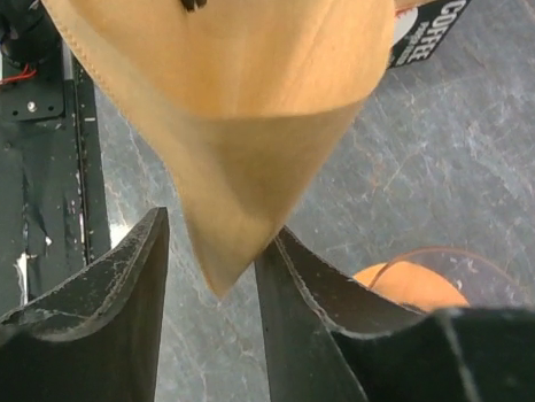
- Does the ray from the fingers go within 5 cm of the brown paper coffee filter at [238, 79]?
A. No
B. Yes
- B
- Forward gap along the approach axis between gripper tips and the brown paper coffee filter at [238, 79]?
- 2.7 cm
